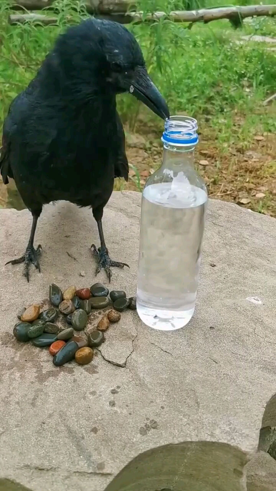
- Determine whether the clear plastic bottle seen at <171, 232> is wider than 0.028 metres.
= yes
- Could you tell me how long the clear plastic bottle seen at <171, 232> is in the real world, in m? Roughly is fine. Number only.
= 0.20
- Actual length of the pile of pebbles seen at <74, 320>, please. In m, please. Roughly is fine. Number only.
= 0.11
